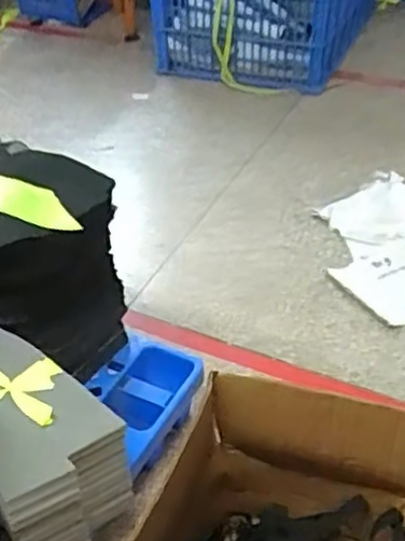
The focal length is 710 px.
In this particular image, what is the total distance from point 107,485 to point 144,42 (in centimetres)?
199.3

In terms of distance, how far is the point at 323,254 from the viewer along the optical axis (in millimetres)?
1772

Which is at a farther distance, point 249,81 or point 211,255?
point 249,81

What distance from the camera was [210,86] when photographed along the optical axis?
8.005 ft

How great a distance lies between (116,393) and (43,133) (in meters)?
1.24

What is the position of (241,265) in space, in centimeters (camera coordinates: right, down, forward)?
(9.5, -0.9, 176.6)

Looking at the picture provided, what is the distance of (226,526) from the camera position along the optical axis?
1.17 m

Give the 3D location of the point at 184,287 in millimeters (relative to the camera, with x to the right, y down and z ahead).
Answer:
(-44, 42, 1721)

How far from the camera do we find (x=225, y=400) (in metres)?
0.99

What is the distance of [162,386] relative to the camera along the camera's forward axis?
1.31 meters

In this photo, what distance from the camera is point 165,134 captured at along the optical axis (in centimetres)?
223.8

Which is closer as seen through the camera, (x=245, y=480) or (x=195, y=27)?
(x=245, y=480)

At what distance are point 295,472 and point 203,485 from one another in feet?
0.47

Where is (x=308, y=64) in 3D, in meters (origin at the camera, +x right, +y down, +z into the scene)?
(0.321, -0.626, 2.325)

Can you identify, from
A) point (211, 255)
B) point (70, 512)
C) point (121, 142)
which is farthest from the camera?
point (121, 142)

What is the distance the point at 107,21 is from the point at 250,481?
6.869 ft

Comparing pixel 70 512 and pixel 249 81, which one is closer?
pixel 70 512

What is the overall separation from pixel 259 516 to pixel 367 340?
20.98 inches

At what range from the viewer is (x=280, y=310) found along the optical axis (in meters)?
1.62

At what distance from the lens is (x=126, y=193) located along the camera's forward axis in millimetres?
2032

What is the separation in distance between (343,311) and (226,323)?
0.26 meters

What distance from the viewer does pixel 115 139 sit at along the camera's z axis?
2217 millimetres

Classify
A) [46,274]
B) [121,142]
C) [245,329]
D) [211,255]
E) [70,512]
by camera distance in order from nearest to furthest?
[70,512], [46,274], [245,329], [211,255], [121,142]
